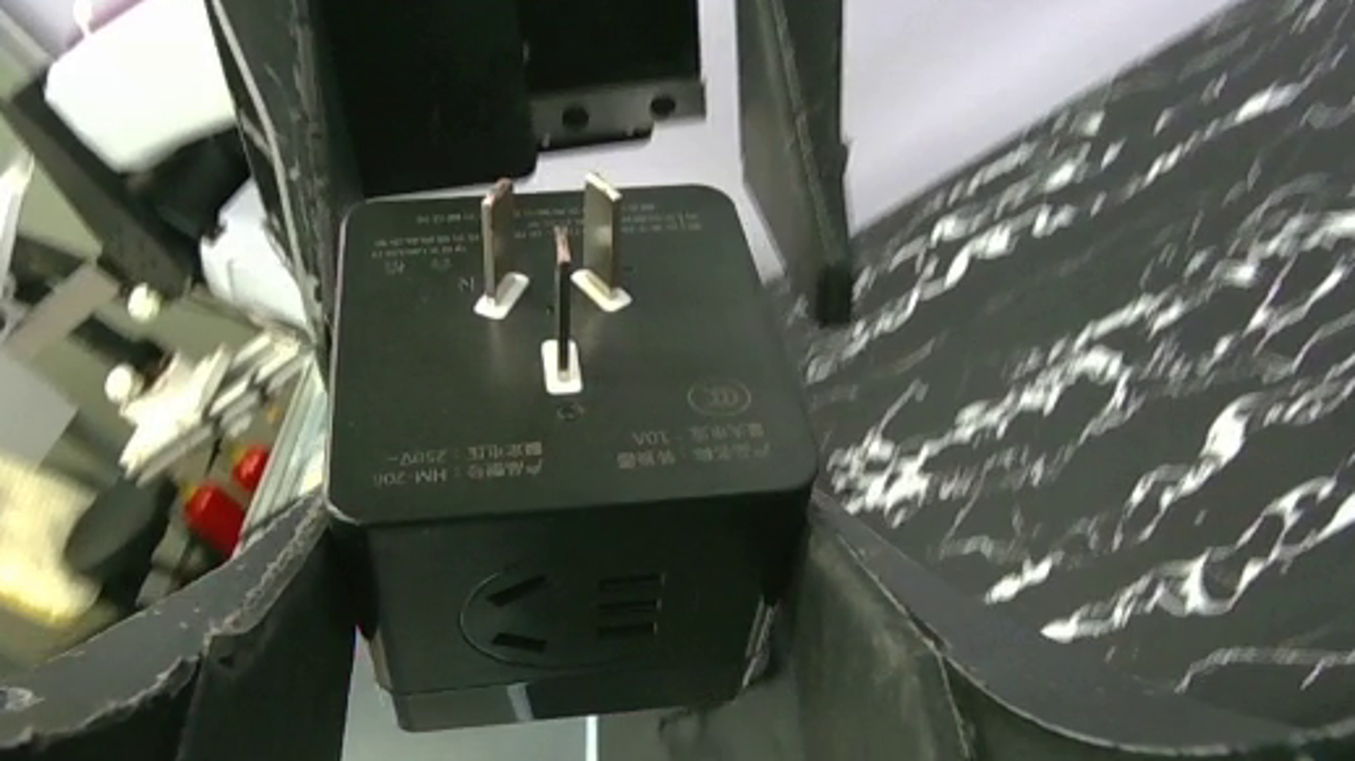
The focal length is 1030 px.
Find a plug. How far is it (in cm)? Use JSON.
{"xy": [574, 451], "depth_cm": 12.1}
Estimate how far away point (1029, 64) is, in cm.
72.3
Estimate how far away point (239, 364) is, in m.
1.448
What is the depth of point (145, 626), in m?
0.103
